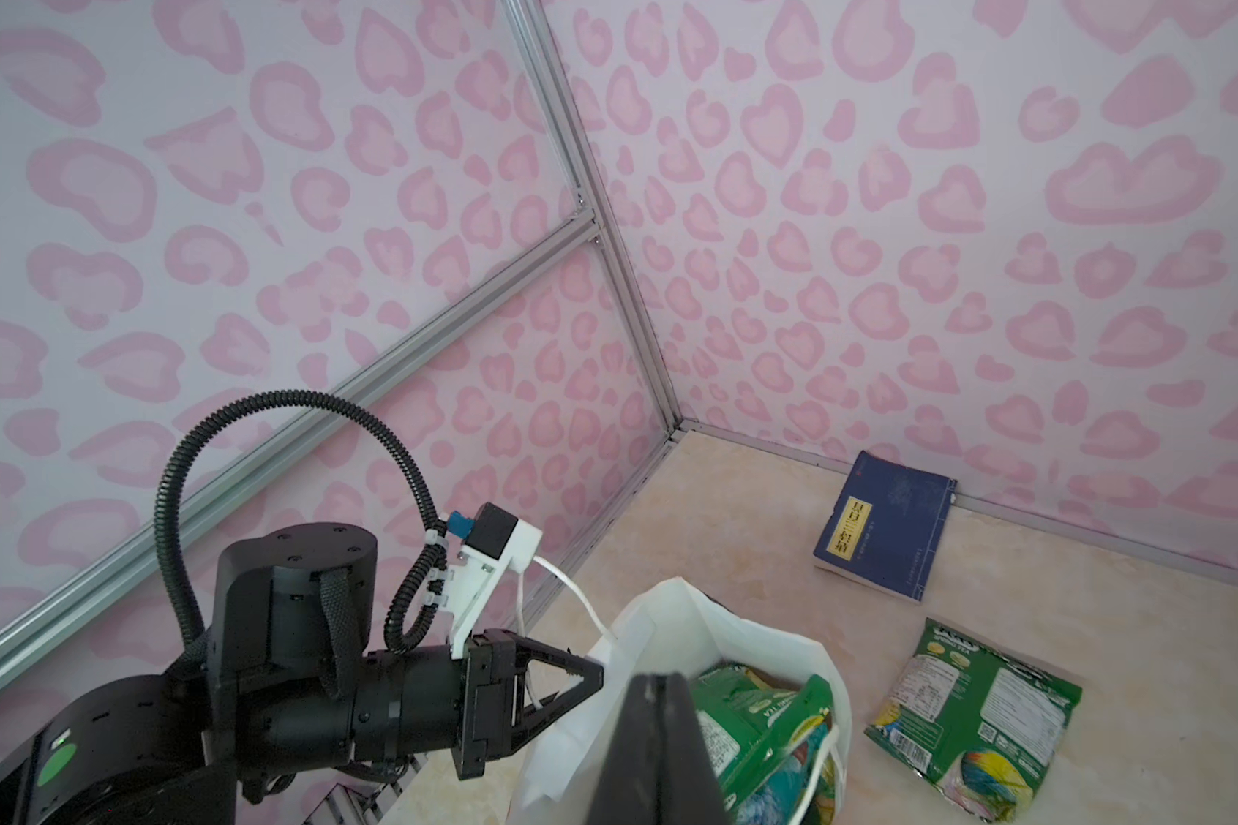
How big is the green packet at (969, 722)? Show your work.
Actual size ~ 14.1 cm
Endpoints: (937, 788), (1004, 654)
Size in the image = sqrt((1004 - 937)**2 + (788 - 654)**2) = 150 px
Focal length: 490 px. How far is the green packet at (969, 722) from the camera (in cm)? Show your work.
Depth = focal length * actual size / size in the image = 490 * 14.1 / 150 = 46.1 cm
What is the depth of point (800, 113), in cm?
51.5
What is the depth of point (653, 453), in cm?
98.9
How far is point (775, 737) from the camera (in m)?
0.338
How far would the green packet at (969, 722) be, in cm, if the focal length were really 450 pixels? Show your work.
Depth = focal length * actual size / size in the image = 450 * 14.1 / 150 = 42.3 cm
